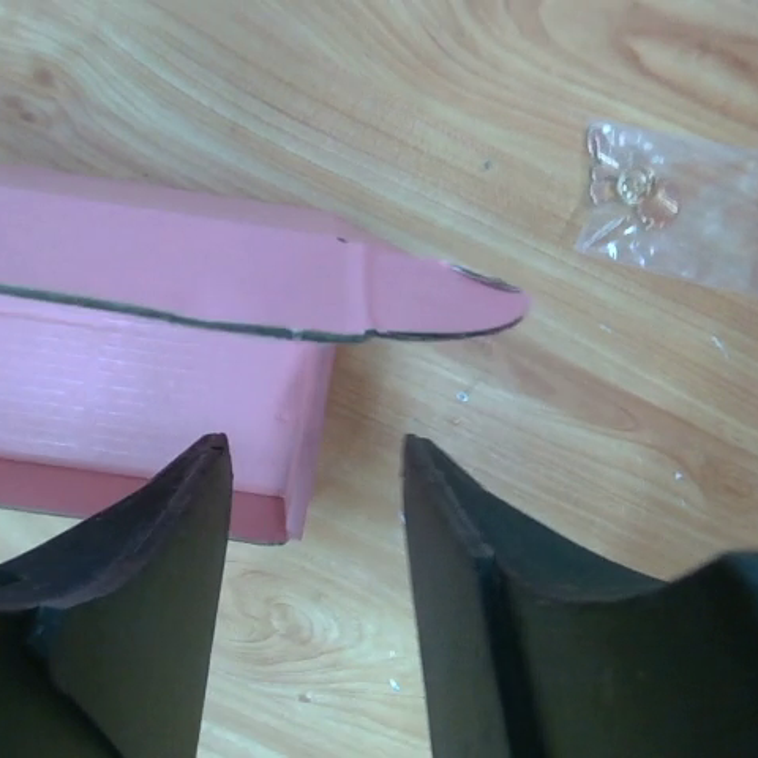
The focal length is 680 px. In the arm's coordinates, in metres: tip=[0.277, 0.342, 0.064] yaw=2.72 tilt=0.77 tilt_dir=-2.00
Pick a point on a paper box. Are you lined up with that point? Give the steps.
Paper box: at (46, 370)
Spot straight below the gripper: (297, 422)
Gap right in the picture ≈ -0.071 m
Gap up in the picture ≈ 0.015 m
Picture right, in the arm's axes = (cos(yaw), sin(yaw)) = (cos(2.72), sin(2.72)) = (-0.912, 0.409)
Picture up, in the arm's axes = (-sin(yaw), cos(yaw)) = (-0.409, -0.912)
Move = gap right × picture right + gap up × picture up = -0.071 × (-0.912, 0.409) + 0.015 × (-0.409, -0.912) = (0.059, -0.043) m
Goal = tip + move = (0.277, 0.342) + (0.059, -0.043) = (0.336, 0.299) m
Length of the move = √(0.059² + (-0.043)²) = 0.073 m
Lined up (within 0.02 m)? 0.073 ≥ 0.02, so no
